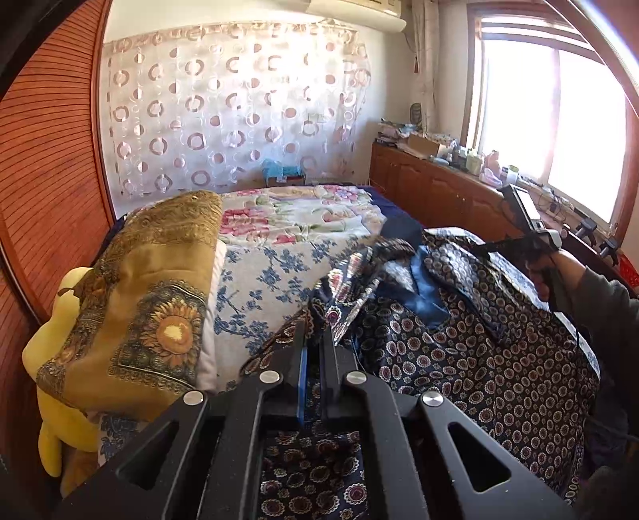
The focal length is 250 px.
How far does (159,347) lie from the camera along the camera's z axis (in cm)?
14.2

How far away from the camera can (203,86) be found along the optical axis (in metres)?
1.298

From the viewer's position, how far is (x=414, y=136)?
5.245 ft

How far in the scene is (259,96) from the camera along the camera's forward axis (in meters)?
1.501

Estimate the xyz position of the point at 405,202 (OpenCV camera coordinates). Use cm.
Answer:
(73.1, -52.9, 182.0)

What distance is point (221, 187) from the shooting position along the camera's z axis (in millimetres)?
1807

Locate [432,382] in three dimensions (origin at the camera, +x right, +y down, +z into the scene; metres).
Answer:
(0.107, 0.102, 0.188)

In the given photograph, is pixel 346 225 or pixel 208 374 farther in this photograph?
pixel 346 225

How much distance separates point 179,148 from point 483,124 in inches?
92.88

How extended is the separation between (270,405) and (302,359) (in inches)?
0.96

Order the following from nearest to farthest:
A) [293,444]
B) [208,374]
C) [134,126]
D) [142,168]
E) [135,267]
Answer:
[293,444] → [208,374] → [135,267] → [134,126] → [142,168]

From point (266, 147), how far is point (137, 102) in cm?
113.9

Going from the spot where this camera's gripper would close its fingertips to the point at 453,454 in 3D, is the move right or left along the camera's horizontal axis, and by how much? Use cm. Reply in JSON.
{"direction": "right", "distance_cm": 3.5}

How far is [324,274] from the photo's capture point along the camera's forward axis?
324mm

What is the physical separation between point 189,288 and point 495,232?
149.4cm

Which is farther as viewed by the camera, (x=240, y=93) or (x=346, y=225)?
(x=240, y=93)

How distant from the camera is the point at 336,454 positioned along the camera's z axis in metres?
0.136

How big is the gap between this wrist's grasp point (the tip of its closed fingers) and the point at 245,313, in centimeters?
14.8

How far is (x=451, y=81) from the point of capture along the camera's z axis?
1344 millimetres

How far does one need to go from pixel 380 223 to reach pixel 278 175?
1.021 m

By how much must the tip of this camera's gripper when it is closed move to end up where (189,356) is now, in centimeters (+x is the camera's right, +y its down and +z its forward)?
(-9.0, 2.8, 2.6)

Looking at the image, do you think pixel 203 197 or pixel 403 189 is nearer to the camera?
pixel 203 197

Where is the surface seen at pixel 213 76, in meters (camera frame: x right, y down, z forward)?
(-0.730, -1.402, 1.275)

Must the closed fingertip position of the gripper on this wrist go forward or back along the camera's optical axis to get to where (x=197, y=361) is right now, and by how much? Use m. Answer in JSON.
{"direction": "forward", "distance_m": 0.032}

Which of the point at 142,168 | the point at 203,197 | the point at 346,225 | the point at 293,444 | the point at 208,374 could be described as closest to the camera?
the point at 293,444

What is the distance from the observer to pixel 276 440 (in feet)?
0.466

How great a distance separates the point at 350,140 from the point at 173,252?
6.794 ft
